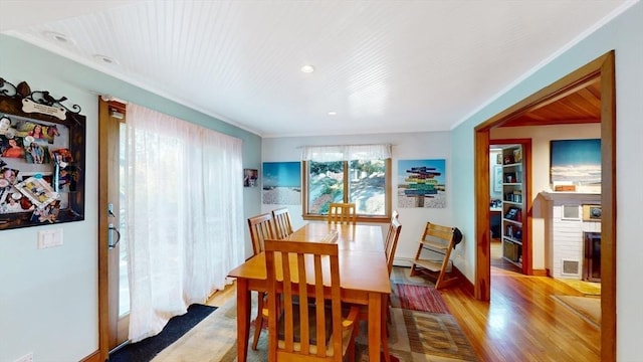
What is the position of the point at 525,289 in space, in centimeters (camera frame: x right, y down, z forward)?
(274, 145, 335)

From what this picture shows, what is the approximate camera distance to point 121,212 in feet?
7.02

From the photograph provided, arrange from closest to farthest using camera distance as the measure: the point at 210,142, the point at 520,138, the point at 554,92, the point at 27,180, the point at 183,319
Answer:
the point at 27,180
the point at 554,92
the point at 183,319
the point at 210,142
the point at 520,138

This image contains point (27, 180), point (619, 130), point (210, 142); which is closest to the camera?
point (619, 130)

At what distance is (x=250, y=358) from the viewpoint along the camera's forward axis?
78.4 inches

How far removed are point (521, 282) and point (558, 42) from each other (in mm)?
3359

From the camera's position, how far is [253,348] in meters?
2.10

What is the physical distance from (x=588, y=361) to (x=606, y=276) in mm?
1251

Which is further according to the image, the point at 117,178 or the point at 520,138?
the point at 520,138

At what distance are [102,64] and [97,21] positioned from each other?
0.67 metres

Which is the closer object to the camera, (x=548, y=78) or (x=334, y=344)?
(x=334, y=344)

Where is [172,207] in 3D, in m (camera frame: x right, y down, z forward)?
(-1.55, 0.28, 2.59)

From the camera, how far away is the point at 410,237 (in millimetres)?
4203

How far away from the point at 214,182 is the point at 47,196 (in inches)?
67.3

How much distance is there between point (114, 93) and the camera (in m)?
2.04

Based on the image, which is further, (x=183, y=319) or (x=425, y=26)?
(x=183, y=319)

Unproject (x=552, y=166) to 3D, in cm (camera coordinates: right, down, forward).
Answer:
(349, -22, 377)

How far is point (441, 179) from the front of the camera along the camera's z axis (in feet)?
13.5

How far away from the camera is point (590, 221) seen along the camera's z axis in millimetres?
3539

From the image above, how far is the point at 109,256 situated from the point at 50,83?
1.32m

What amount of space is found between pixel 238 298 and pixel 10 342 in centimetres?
126

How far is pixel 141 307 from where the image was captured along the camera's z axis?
2227 millimetres

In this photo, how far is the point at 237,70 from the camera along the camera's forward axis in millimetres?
2002
